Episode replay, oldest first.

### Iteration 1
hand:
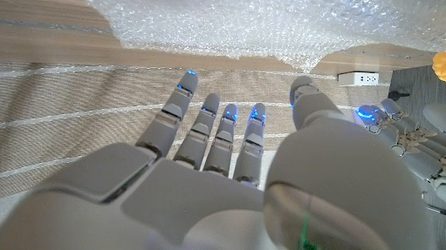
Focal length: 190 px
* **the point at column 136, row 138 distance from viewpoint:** 579 mm
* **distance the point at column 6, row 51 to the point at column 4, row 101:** 153 mm
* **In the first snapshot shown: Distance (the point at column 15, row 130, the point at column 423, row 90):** 2472 mm

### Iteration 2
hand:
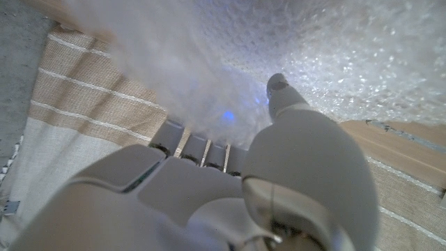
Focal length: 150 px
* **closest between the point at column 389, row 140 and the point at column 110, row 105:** The point at column 389, row 140
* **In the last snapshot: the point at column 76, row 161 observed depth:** 559 mm
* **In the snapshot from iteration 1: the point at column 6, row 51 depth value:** 390 mm

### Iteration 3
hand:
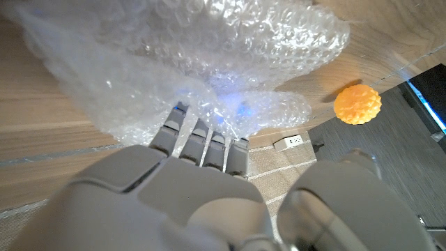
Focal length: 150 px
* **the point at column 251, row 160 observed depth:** 708 mm
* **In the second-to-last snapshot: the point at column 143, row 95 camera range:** 523 mm
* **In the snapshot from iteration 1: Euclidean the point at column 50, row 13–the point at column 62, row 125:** 374 mm
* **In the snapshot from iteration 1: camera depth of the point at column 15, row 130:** 490 mm
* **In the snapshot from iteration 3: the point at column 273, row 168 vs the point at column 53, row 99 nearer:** The point at column 53, row 99
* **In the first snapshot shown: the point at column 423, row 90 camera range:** 1572 mm
